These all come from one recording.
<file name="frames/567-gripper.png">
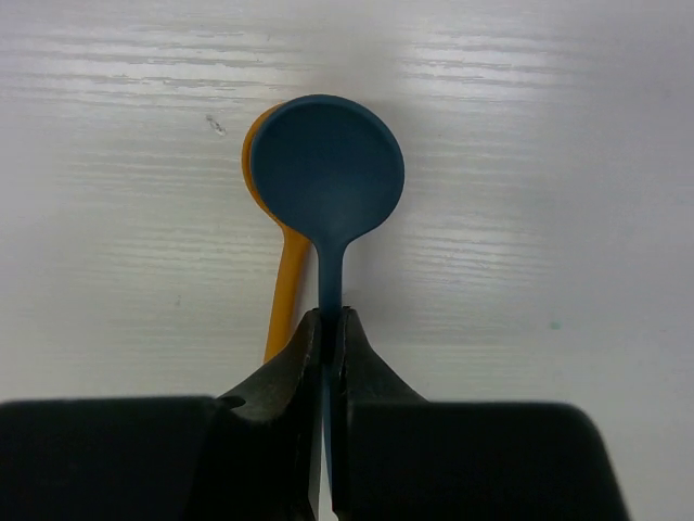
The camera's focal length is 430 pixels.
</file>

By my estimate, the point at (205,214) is 15 cm from the camera.
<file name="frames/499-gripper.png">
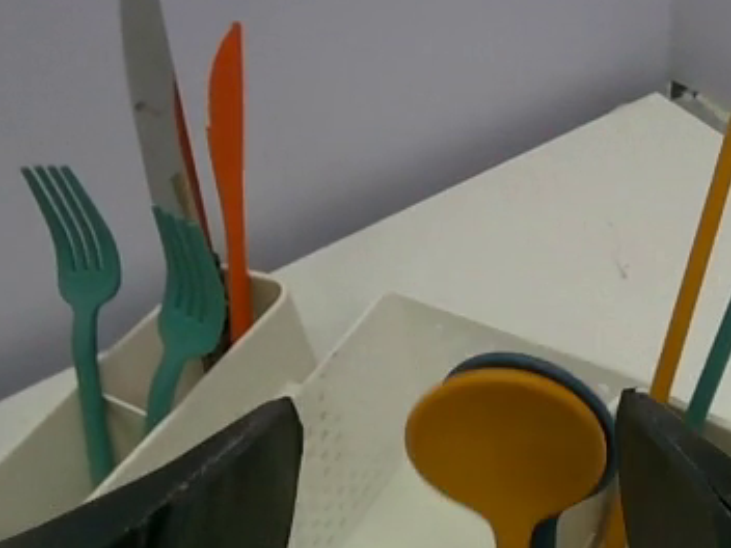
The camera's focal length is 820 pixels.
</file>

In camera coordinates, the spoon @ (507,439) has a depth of 16 cm.
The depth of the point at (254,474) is 12 cm.
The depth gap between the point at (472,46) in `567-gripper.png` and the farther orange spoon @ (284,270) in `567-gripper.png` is 2 cm.
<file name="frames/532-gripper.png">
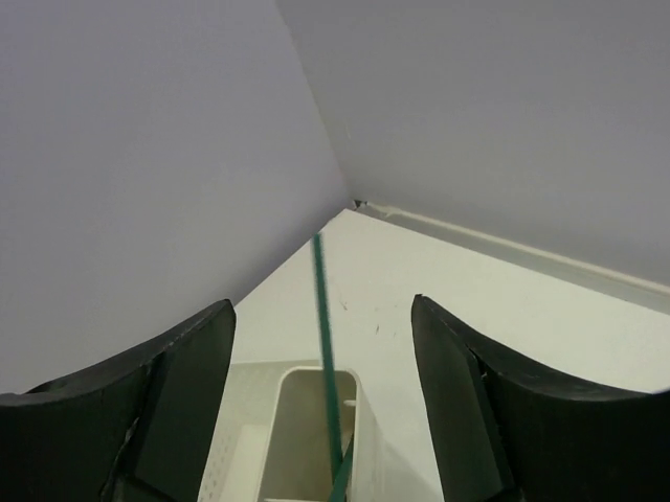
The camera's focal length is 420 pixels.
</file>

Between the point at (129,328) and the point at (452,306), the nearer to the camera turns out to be the point at (452,306).
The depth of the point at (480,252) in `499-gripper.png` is 48 cm.
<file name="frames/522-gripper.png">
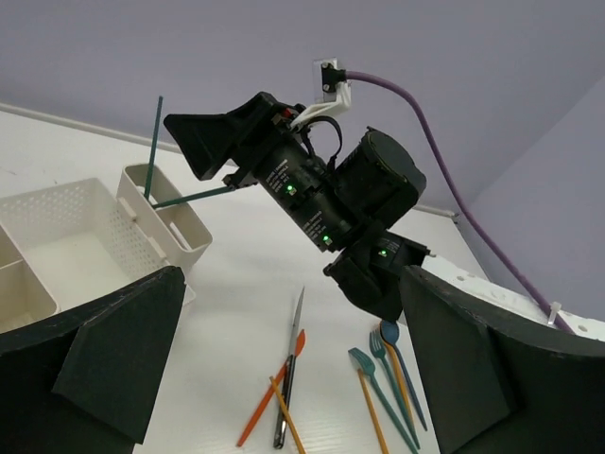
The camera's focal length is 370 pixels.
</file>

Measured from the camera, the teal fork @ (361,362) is 55 cm away.
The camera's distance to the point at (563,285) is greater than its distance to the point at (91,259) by 34 cm.
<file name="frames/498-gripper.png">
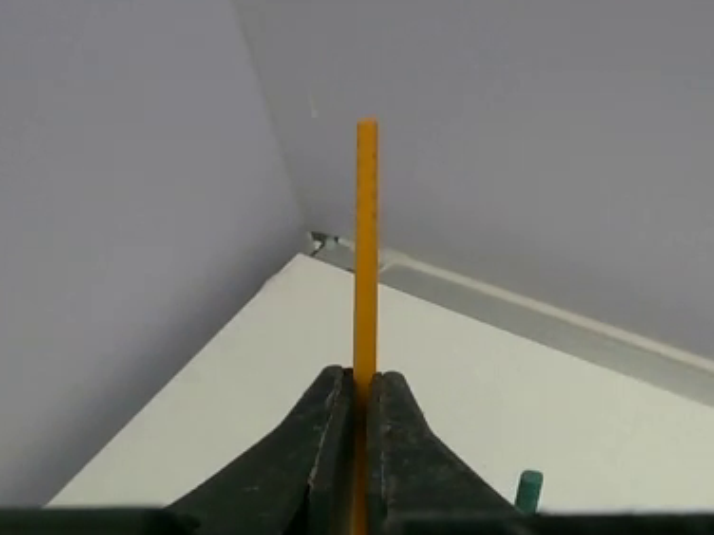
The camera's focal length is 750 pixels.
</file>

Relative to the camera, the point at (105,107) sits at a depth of 41 cm.
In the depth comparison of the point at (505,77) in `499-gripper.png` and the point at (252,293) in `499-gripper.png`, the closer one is the point at (252,293) in `499-gripper.png`.
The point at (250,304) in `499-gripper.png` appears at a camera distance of 30 cm.
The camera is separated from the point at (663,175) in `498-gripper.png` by 34 cm.
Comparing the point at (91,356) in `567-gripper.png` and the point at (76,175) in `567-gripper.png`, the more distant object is the point at (91,356) in `567-gripper.png`.
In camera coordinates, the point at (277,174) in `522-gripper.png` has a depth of 34 cm.
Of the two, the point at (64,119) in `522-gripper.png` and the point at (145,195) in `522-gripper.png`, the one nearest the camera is the point at (145,195) in `522-gripper.png`.
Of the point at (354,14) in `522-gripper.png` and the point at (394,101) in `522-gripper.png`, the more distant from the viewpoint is the point at (394,101) in `522-gripper.png`.
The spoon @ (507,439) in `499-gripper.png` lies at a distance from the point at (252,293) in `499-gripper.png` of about 16 cm.
